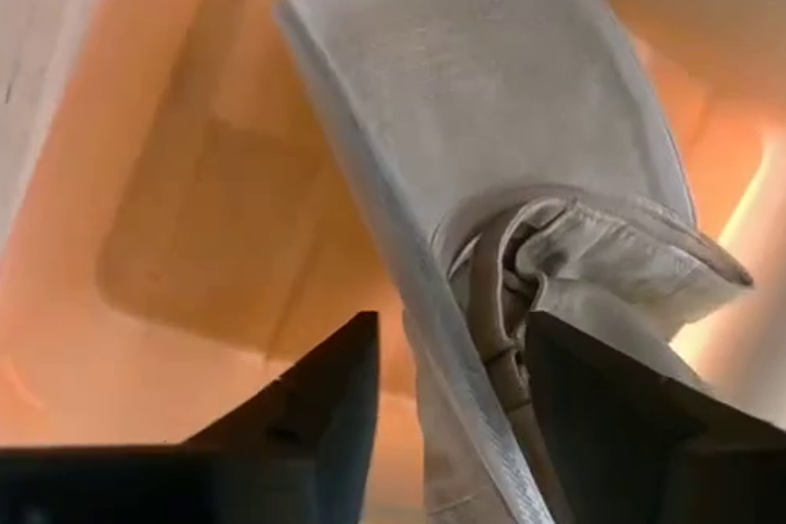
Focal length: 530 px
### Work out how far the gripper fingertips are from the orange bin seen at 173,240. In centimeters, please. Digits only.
11

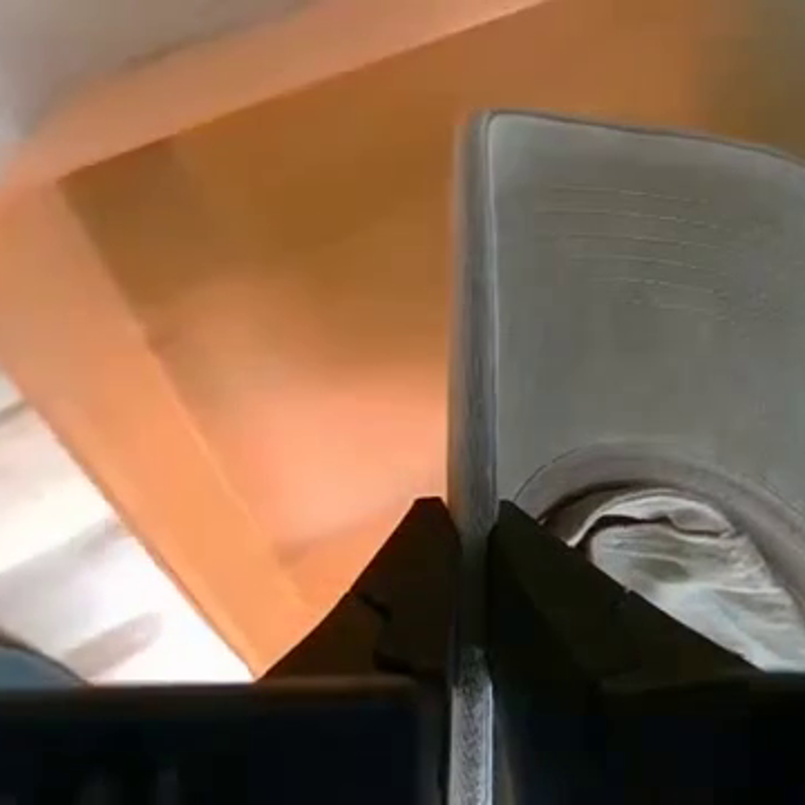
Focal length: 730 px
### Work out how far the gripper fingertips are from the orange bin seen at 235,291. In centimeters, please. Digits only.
11

